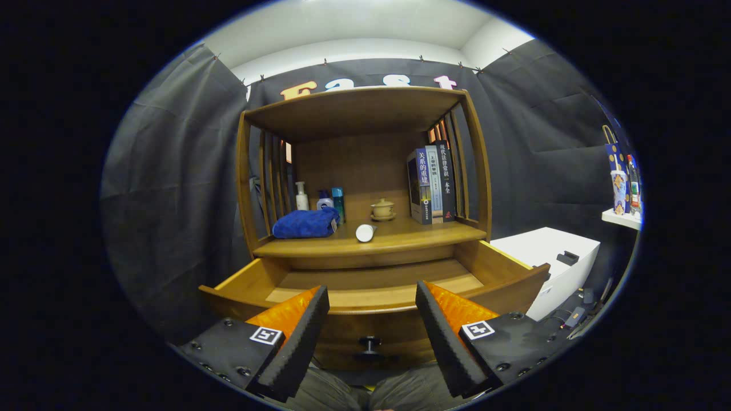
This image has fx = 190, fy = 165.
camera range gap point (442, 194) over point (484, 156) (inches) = 6.6
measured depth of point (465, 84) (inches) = 40.0
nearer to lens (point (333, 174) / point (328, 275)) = point (328, 275)
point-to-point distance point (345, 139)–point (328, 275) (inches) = 22.3
